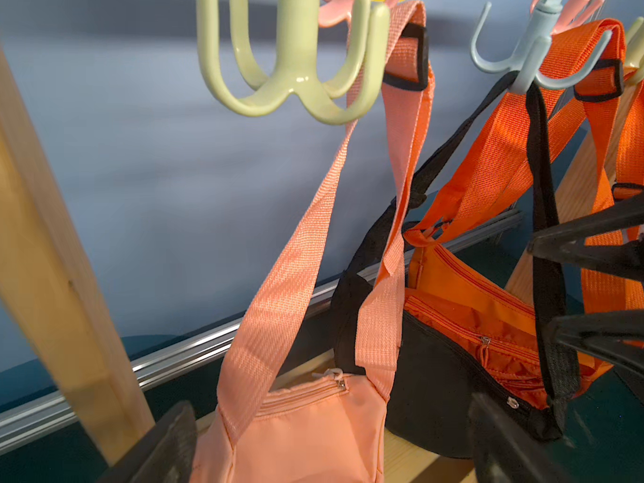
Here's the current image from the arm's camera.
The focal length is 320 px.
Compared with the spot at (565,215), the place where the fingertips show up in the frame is lower.
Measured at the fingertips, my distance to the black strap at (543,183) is 219 mm.
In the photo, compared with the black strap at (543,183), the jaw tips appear lower.
